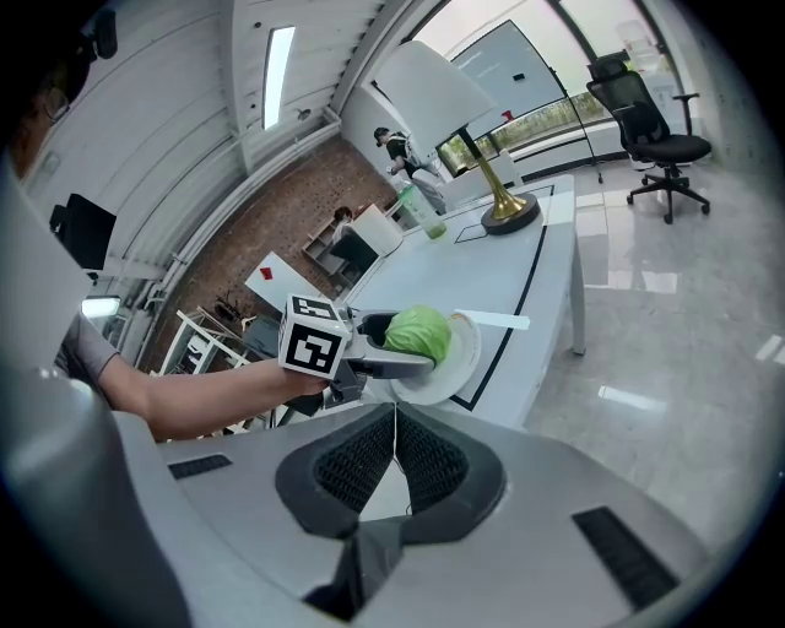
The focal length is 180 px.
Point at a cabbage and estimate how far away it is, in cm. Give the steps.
Position in the image: (421, 334)
Edge pixels: (390, 322), (450, 342)
Apparent size = √((450 - 390)² + (342 - 322)²) = 63 px
True size ≈ 8.5 cm
Depth = focal length · true size / apparent size = 180 · 8.5 / 63 = 24.3 cm
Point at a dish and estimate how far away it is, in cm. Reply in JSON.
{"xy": [464, 358], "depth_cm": 21.9}
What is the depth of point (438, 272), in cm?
41.2
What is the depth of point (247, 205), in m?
2.157
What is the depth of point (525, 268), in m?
0.242
